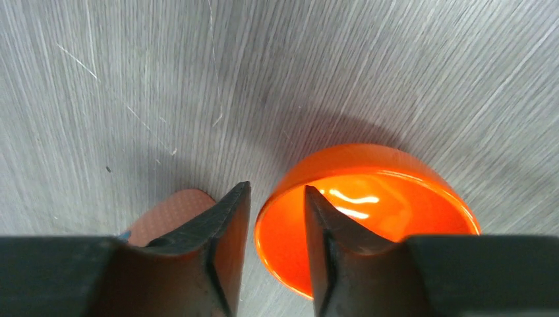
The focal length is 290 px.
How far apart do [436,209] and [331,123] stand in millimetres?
75

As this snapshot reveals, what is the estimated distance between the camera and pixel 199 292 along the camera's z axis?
6.1 centimetres

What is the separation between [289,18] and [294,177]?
0.264 ft

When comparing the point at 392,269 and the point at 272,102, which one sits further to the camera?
the point at 272,102

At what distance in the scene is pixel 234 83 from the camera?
0.556 ft

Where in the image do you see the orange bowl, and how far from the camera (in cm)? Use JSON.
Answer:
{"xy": [369, 199], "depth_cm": 19.1}

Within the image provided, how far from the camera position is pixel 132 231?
186mm

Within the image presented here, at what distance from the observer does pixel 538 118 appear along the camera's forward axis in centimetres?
14.9

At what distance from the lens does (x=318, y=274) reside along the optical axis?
9.6cm

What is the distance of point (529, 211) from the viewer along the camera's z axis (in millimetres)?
182

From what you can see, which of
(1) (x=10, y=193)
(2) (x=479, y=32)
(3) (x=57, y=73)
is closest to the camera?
(2) (x=479, y=32)

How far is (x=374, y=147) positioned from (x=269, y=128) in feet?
0.23

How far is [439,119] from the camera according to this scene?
0.16 meters

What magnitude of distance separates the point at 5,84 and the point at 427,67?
0.28m

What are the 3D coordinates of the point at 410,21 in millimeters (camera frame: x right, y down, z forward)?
(62, -66, 135)

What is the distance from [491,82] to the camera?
14.4 centimetres

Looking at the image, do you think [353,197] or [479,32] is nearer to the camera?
[479,32]

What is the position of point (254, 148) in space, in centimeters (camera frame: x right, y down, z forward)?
(-1.8, -0.7, 19.4)
